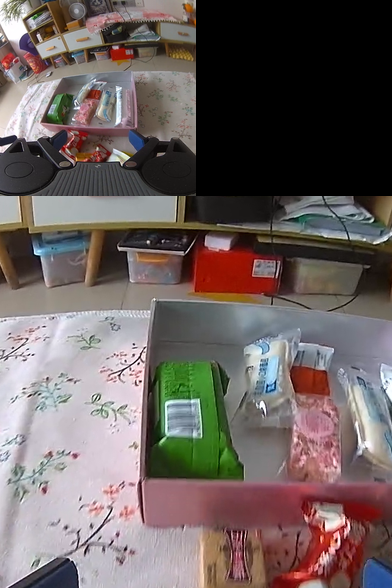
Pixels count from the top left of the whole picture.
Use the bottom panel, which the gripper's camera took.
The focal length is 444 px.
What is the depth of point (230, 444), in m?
0.256
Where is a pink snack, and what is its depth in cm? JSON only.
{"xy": [316, 441], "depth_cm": 28.2}
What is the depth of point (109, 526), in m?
0.257
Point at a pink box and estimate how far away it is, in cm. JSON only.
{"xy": [234, 505], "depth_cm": 24.4}
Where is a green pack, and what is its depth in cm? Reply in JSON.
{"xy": [192, 423], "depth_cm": 25.5}
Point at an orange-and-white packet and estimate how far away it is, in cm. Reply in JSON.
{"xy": [310, 372], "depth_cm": 34.6}
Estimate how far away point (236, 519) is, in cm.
25.5
